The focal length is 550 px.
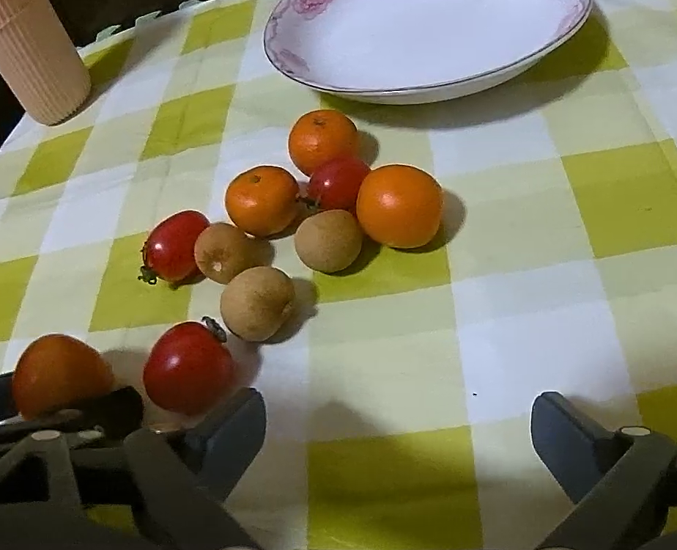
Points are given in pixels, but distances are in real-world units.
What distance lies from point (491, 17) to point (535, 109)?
84 mm

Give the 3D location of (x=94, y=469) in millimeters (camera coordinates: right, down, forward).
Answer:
(-42, 32, 82)

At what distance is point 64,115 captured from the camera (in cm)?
36.4

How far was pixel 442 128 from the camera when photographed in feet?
0.837

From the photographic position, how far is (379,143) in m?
0.261

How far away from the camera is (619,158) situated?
0.215m

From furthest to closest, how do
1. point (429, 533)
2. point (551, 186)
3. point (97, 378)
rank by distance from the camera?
1. point (551, 186)
2. point (97, 378)
3. point (429, 533)

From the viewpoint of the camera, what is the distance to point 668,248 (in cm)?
18.5

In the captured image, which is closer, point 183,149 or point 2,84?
point 183,149

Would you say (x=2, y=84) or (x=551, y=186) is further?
(x=2, y=84)

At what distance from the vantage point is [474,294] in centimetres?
20.1

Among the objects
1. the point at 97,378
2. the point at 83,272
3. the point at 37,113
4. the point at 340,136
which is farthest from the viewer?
the point at 37,113

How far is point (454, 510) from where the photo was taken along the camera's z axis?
158mm

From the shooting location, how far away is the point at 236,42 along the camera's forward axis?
359 millimetres

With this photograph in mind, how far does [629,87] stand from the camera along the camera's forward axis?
236 millimetres

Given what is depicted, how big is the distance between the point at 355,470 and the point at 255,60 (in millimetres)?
268

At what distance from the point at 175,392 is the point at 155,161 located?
0.162 metres

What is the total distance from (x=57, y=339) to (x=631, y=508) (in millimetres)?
190

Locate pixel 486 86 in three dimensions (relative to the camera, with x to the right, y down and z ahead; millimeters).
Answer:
(67, -87, 236)

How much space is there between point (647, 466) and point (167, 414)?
0.579 feet

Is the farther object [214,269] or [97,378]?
[214,269]

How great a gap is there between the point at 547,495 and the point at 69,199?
0.300 m

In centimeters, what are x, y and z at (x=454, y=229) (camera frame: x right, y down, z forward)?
(4.7, -1.9, 22.0)
